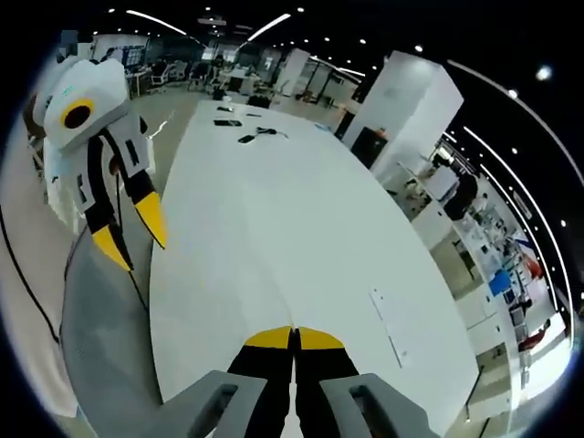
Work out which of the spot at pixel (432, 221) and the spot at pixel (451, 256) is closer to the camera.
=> The spot at pixel (432, 221).
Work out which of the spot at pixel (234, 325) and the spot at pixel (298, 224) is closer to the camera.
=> The spot at pixel (234, 325).
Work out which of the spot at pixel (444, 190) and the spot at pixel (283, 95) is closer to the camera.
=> The spot at pixel (444, 190).
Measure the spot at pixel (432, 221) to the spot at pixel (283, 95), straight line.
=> About 17.1 feet.
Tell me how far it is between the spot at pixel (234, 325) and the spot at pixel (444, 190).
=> About 8.2 feet.
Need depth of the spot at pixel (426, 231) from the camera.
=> About 6.3 feet.
